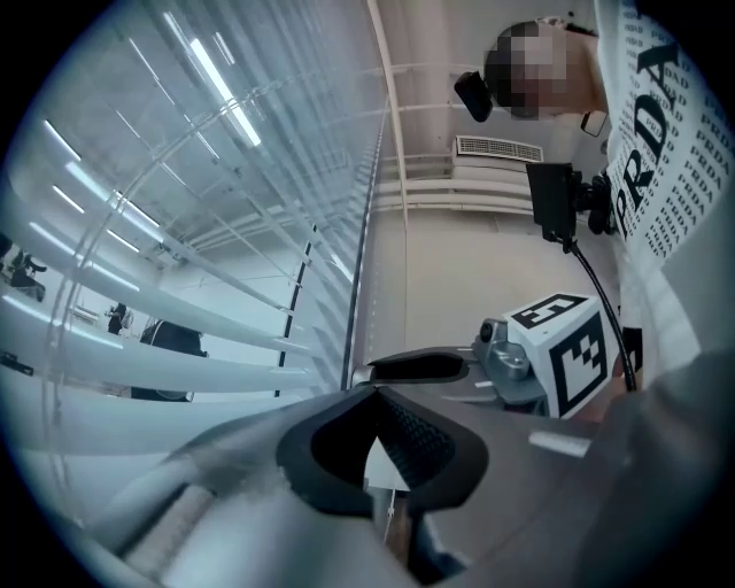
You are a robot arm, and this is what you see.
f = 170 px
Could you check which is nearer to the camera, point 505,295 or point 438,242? Point 505,295.
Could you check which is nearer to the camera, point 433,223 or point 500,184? Point 500,184.
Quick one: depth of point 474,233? Approximately 5.5 feet.
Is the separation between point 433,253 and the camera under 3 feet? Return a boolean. False
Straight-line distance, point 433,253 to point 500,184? Approximately 3.1 feet.
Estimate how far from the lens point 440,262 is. Approximately 5.2 feet.
